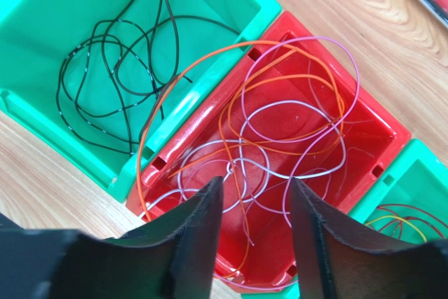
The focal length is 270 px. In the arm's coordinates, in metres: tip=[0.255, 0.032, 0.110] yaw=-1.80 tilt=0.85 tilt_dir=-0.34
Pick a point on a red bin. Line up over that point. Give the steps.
Red bin: pixel (368, 134)
Going straight down, the gripper lands at: (243, 169)
Error right in the picture: about 0.090 m
Error up in the picture: about 0.031 m
Picture right, in the arm's axes = (cos(yaw), sin(yaw)) = (cos(-1.80), sin(-1.80)) = (-0.227, -0.974)
Picture up, in the arm's axes = (-sin(yaw), cos(yaw)) = (0.974, -0.227)
Move = error right * picture right + error up * picture up = 0.090 * (-0.227, -0.974) + 0.031 * (0.974, -0.227) = (0.010, -0.095) m
Goal = tip + move = (0.255, 0.032) + (0.010, -0.095) = (0.265, -0.063) m
Distance to move = sqrt(0.010^2 + (-0.095)^2) = 0.096 m
Lined up to begin with (within 0.02 m)? 0.096 >= 0.02, so no
